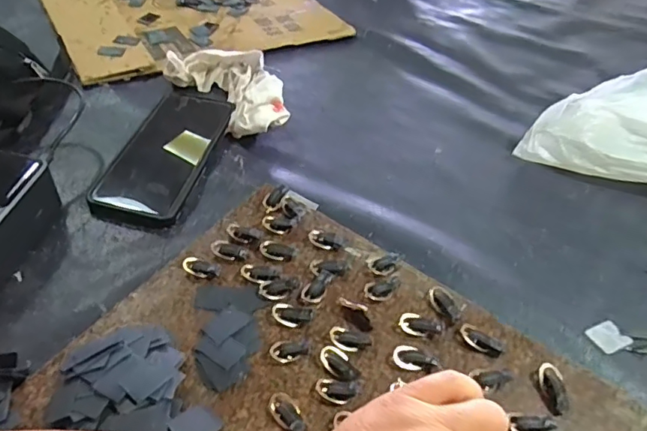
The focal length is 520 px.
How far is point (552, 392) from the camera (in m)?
0.294
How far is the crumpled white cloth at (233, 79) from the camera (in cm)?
51.0
